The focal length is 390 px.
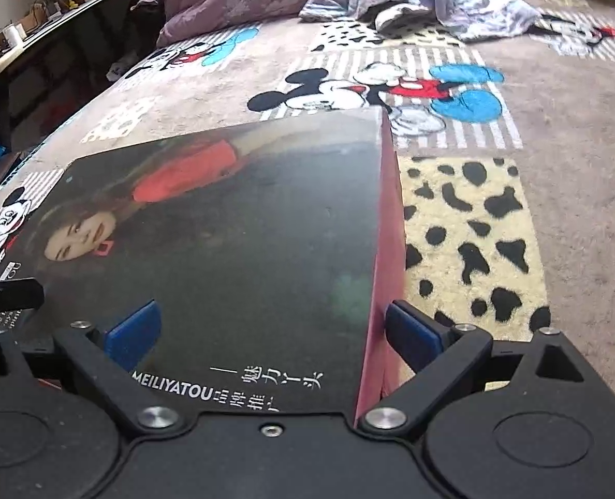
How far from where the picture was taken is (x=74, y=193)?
238 mm

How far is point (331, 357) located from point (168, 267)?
0.091 metres

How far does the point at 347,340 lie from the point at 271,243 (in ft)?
0.187

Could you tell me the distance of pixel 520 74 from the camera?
473mm

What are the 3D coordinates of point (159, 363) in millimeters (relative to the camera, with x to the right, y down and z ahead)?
(-55, 44, 135)

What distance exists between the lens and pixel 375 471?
0.161 feet

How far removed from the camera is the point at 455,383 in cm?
6.8

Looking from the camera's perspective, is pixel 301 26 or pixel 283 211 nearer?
pixel 283 211

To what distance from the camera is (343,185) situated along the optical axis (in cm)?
16.9

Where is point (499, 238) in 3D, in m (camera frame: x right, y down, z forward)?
(0.169, -0.007, 0.309)

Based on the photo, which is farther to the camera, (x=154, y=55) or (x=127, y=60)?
(x=127, y=60)

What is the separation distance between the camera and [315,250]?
148 mm

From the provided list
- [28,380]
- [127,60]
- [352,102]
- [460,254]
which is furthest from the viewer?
[127,60]

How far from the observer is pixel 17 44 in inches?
35.40

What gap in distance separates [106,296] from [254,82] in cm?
54.4

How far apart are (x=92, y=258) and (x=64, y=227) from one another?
51 mm

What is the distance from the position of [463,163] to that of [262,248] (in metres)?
0.299

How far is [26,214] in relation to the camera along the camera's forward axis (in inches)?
19.79

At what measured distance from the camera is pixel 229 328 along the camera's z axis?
13.9 cm

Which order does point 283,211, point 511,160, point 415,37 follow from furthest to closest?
1. point 415,37
2. point 511,160
3. point 283,211

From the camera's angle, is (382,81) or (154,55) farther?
(154,55)

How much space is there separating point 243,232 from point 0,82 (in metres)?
1.298

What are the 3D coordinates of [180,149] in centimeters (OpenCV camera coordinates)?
(-8.1, -6.4, 23.2)
